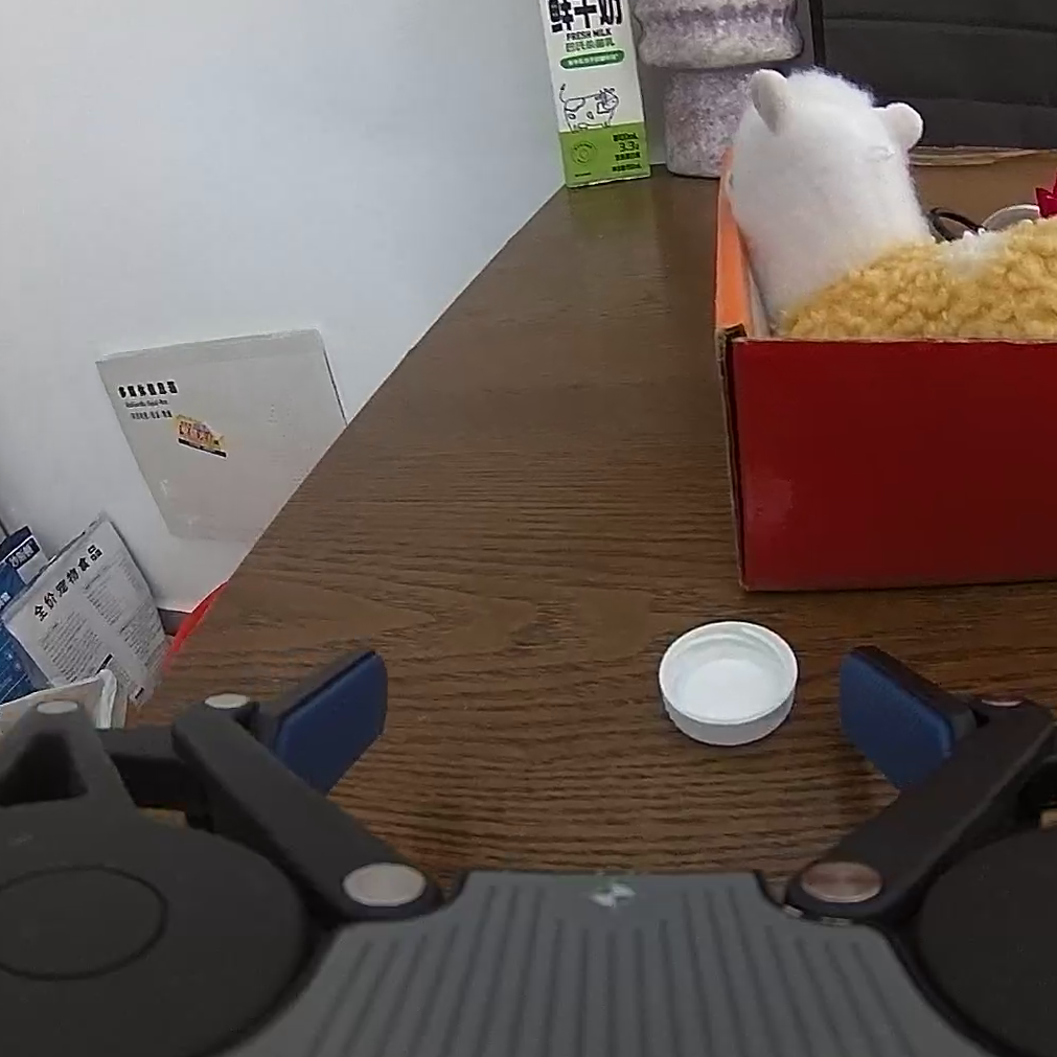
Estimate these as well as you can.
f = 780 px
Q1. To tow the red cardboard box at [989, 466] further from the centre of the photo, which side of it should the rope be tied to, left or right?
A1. Right

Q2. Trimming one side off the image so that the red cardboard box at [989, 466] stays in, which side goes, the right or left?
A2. Left

